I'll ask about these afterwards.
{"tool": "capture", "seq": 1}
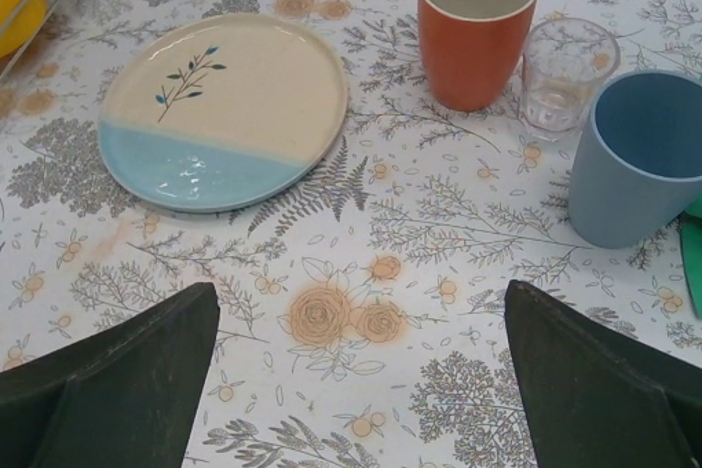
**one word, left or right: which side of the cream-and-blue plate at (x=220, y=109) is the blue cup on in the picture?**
Right.

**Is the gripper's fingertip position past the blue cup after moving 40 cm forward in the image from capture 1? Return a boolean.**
True

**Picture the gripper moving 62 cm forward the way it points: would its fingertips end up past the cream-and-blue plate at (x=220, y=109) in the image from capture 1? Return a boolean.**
True

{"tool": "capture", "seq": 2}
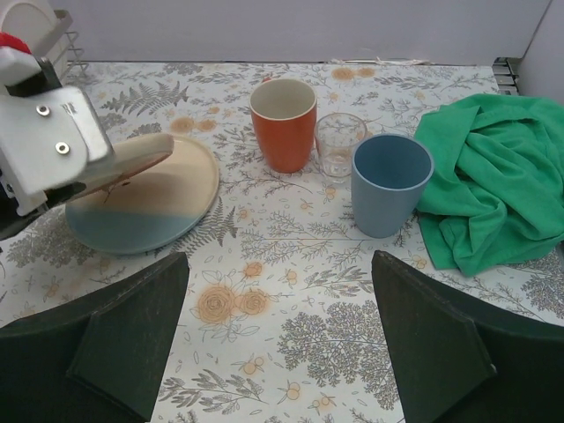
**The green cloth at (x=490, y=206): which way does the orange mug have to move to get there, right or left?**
Right.

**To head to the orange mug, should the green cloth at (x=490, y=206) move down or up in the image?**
Up.

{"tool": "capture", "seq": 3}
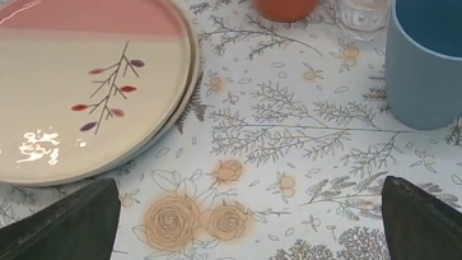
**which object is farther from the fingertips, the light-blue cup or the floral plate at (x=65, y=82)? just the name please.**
The floral plate.

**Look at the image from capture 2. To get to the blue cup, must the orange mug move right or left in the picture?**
Right.

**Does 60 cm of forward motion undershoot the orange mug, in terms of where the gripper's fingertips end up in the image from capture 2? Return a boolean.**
False

